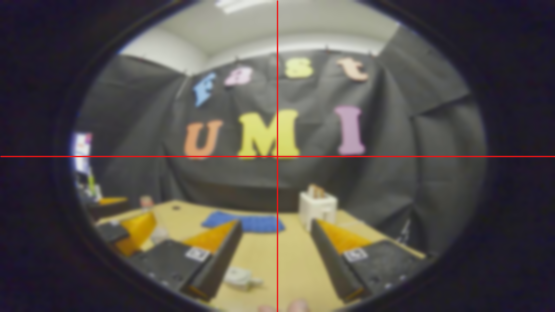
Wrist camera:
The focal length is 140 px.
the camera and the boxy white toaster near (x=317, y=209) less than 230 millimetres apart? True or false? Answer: False
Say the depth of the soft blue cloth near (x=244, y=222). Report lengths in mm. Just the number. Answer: 533
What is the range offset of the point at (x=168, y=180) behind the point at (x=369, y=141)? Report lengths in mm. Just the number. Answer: 191
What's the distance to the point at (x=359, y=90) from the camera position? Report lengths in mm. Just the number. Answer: 645
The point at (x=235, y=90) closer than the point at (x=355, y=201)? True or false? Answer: False
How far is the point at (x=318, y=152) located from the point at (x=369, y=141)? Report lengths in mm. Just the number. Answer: 294
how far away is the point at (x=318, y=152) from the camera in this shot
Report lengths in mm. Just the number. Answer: 683
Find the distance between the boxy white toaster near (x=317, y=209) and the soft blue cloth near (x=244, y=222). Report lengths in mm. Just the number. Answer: 318
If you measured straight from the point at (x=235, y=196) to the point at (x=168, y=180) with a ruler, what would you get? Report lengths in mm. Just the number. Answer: 627
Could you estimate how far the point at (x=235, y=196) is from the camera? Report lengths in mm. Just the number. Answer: 742
